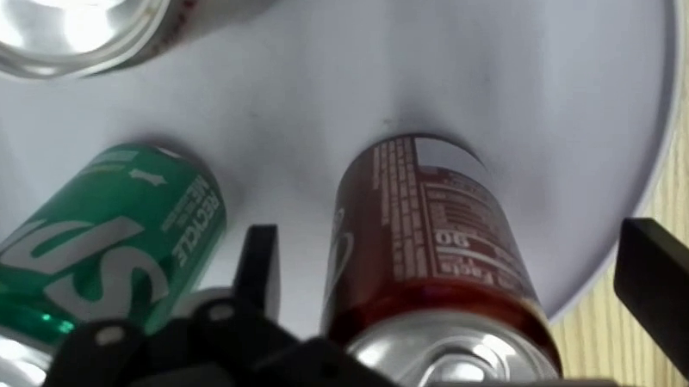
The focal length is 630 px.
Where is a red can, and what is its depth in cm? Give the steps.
Position in the image: (431, 242)
Edge pixels: (328, 269), (519, 254)
Size in pixels = sqrt((519 - 328)^2 + (269 - 254)^2) = 192 px
Actual size ≈ 4.9 cm
Depth = focal length * actual size / size in pixels = 630 * 4.9 / 192 = 16.1 cm
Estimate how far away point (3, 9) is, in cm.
11.5
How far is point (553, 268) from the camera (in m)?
0.233
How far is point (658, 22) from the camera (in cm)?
19.5
